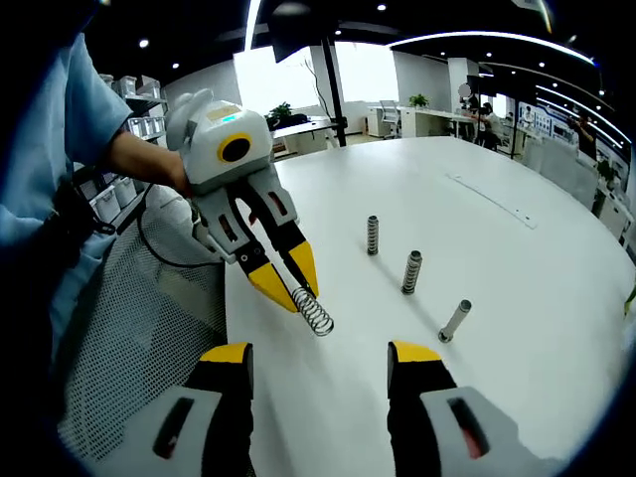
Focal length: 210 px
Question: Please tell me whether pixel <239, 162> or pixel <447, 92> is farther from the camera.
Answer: Pixel <447, 92>.

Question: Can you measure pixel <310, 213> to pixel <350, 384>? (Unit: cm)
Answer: 31.3 centimetres.

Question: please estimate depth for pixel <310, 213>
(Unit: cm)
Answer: 40.5 centimetres.

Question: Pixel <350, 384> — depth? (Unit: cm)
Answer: 16.2 centimetres.

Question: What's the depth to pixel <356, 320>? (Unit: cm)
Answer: 21.5 centimetres.

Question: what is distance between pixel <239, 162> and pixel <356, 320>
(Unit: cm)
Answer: 19.1 centimetres.

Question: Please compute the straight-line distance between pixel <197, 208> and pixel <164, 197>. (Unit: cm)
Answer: 17.9 centimetres.

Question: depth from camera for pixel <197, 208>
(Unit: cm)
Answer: 15.7 centimetres.

